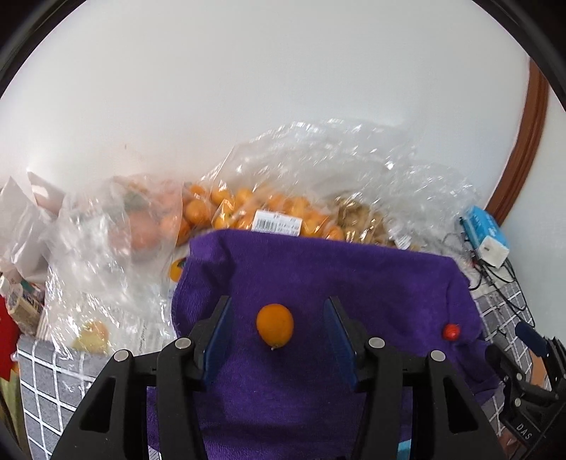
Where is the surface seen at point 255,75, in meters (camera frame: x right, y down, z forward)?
(-0.032, -0.224, 0.222)

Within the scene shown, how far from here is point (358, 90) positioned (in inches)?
9.50

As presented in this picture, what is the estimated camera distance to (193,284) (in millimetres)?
169

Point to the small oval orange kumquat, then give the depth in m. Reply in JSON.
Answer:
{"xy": [275, 325], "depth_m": 0.166}

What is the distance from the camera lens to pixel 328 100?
0.253 m

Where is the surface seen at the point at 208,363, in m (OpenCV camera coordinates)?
(-0.026, 0.042, 0.067)

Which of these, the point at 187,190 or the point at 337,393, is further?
the point at 187,190

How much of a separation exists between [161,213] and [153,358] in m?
0.194

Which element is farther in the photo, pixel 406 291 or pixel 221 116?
pixel 221 116

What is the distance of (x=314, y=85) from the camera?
0.237m

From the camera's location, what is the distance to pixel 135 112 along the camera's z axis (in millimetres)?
223

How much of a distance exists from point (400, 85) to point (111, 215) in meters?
0.428

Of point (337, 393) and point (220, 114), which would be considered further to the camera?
point (220, 114)

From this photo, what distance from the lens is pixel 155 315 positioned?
0.590 ft

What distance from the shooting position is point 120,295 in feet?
0.551

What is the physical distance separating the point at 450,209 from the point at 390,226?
0.570ft

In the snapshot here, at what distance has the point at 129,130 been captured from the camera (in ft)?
0.781

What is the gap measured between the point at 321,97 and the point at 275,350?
0.315 m

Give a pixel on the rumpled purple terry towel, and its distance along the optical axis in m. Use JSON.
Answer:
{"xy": [318, 276], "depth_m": 0.237}
